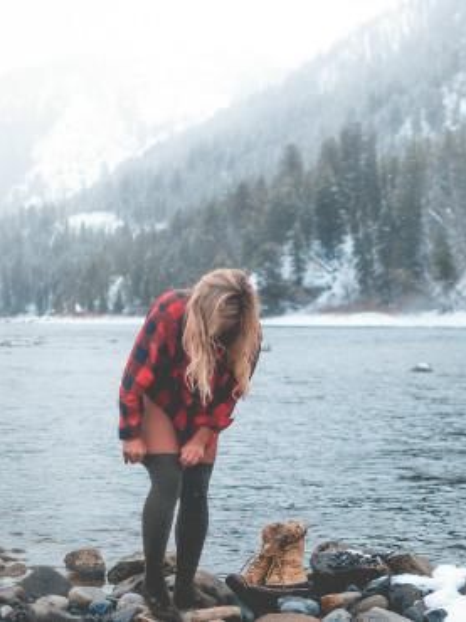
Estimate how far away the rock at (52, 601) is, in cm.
708.6
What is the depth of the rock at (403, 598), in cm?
765.6
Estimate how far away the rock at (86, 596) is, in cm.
721.1
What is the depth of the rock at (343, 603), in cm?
758.2
